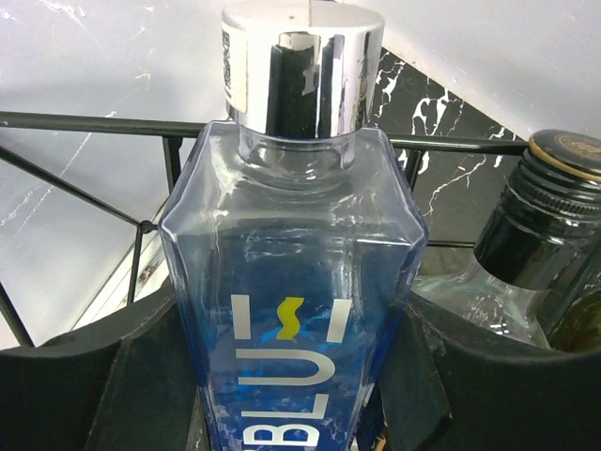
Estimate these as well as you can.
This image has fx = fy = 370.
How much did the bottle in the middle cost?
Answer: The photo doesn't show what it cost.
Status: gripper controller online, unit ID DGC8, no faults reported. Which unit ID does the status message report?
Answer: DGC8
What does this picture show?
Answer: A blue-tinted bottle with a shiny silver cap sits between dark gripper fingers, with a black metal rack and other glass bottles around it.
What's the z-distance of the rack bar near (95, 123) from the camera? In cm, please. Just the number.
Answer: 11.9
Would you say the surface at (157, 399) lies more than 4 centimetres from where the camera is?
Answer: Yes
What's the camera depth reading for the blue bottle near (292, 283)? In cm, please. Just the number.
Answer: 8.5
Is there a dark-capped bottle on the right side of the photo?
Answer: Yes, a bottle with a dark cap is on the right.
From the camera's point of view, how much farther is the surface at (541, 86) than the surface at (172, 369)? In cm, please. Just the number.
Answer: 18.8
